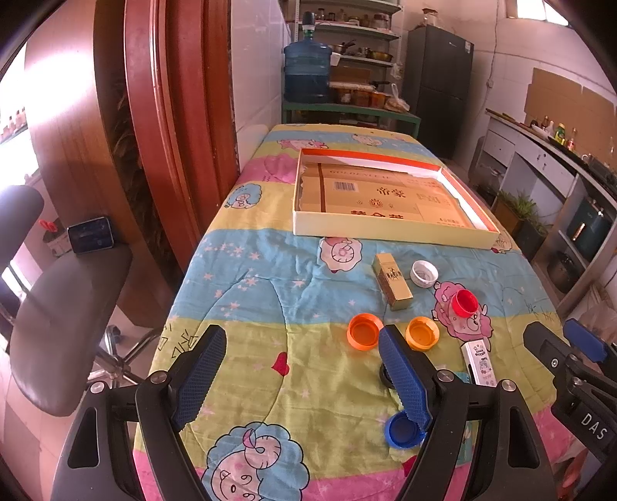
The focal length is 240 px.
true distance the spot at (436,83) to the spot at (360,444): 2.589 m
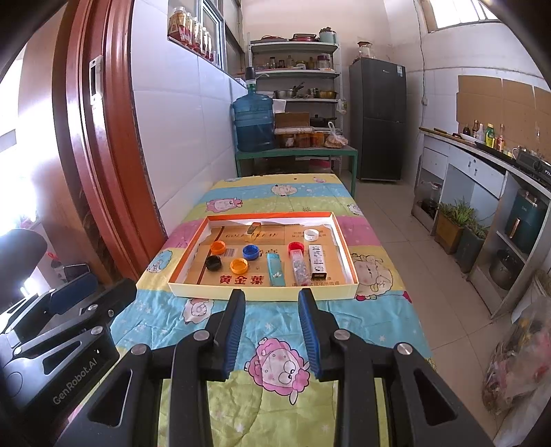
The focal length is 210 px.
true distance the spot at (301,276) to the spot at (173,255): 0.280 m
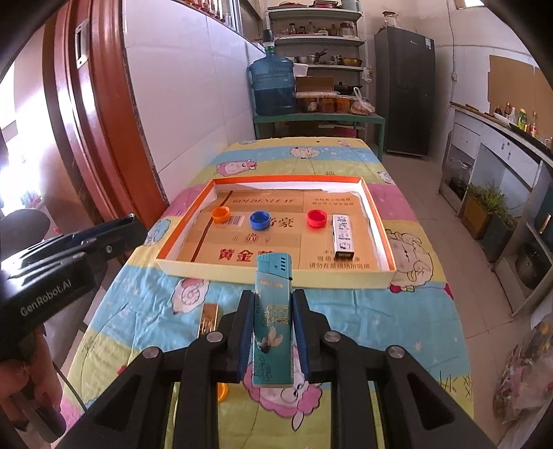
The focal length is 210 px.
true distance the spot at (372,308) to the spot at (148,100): 0.532 m
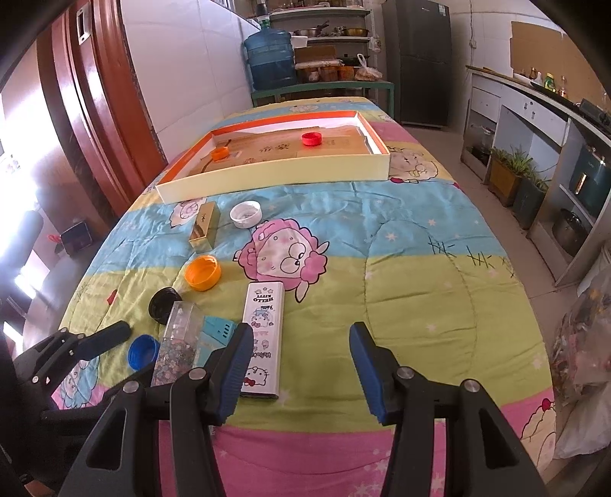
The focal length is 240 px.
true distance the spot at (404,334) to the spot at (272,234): 0.137 m
